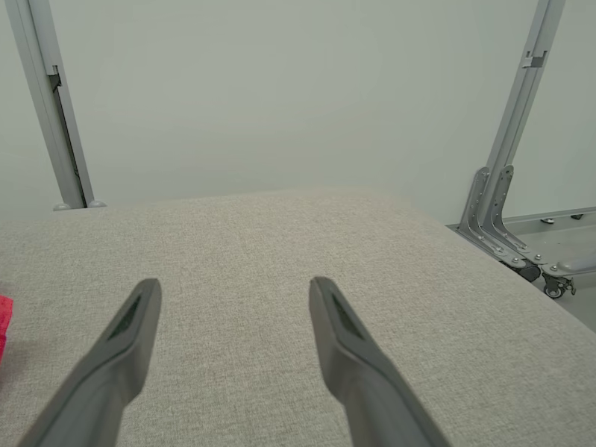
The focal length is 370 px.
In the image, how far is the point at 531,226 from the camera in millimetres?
1256

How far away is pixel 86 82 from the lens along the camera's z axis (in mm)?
643

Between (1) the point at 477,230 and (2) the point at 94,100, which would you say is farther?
(1) the point at 477,230

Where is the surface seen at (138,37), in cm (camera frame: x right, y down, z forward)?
(-28.5, -33.4, 64.5)

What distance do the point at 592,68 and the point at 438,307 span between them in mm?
1012

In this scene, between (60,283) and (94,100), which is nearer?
(60,283)

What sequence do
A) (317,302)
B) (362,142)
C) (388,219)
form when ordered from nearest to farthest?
(317,302) → (388,219) → (362,142)

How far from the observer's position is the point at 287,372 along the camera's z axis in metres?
0.224

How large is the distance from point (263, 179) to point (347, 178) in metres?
0.206

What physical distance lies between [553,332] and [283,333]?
0.668 ft

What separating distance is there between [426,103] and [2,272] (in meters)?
0.879

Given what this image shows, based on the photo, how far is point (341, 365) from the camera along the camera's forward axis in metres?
0.082

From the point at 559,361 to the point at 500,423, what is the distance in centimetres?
8.5

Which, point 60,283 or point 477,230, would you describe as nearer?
point 60,283

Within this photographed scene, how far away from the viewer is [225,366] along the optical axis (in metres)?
0.220

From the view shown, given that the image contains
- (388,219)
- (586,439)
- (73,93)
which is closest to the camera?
(586,439)

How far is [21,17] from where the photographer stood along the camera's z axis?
569 mm

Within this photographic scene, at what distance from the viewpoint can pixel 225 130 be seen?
2.545 ft

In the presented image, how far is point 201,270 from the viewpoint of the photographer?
308 mm

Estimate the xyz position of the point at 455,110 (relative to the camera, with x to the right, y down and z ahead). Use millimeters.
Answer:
(350, -255, 940)

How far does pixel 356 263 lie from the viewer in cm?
34.8

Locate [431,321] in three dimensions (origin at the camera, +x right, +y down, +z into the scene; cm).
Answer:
(9.7, 7.3, 28.9)
